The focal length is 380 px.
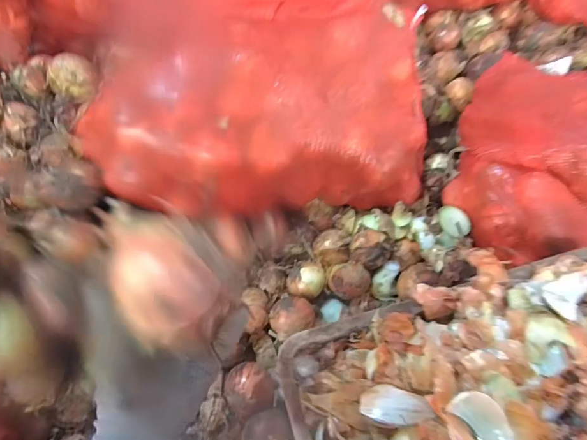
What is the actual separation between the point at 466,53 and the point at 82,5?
919 millimetres

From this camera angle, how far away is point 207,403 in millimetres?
684

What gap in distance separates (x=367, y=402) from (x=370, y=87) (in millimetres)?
514

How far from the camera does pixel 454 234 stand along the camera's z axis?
0.74 metres

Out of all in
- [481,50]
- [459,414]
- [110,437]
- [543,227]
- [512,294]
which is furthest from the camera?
[481,50]

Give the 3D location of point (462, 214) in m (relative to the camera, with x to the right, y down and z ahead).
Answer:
(0.320, -0.010, 0.737)

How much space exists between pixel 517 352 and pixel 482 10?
3.268 feet

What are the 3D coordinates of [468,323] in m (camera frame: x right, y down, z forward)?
(0.205, 0.122, 0.455)

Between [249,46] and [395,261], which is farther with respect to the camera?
[395,261]

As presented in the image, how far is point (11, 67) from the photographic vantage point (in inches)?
27.51

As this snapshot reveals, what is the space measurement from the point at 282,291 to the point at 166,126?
15.26 inches

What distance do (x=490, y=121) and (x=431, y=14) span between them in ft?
1.74

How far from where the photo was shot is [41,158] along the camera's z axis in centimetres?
65.8

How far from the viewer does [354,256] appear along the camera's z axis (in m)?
0.75

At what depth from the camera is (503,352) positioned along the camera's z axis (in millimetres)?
421

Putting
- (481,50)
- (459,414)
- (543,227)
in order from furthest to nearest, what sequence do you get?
(481,50)
(543,227)
(459,414)

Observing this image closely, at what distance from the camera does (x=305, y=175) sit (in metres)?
0.68

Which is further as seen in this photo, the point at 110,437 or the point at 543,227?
the point at 543,227

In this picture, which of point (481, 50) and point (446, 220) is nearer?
point (446, 220)

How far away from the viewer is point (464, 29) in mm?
1029

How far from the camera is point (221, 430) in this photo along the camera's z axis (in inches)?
26.07

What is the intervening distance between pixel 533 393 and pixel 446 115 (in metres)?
0.68

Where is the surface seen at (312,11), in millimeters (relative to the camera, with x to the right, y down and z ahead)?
(35, -389, 716)
